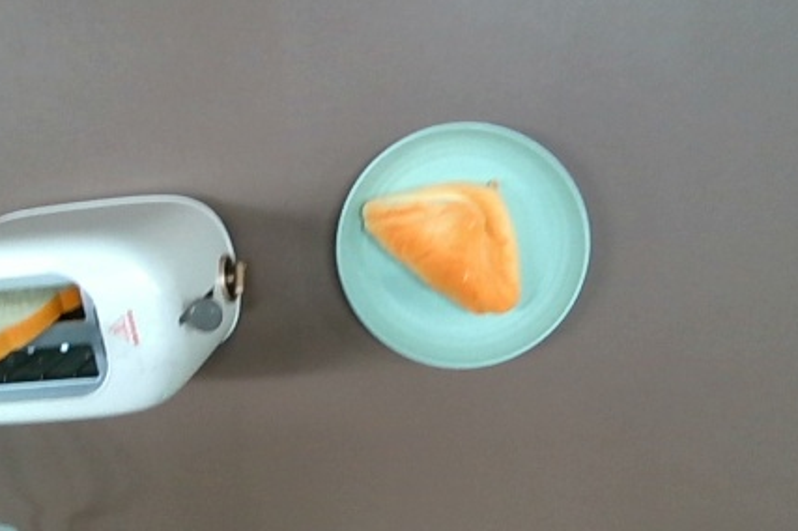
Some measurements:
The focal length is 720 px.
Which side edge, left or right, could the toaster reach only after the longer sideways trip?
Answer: right
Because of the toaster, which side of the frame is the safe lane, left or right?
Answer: right
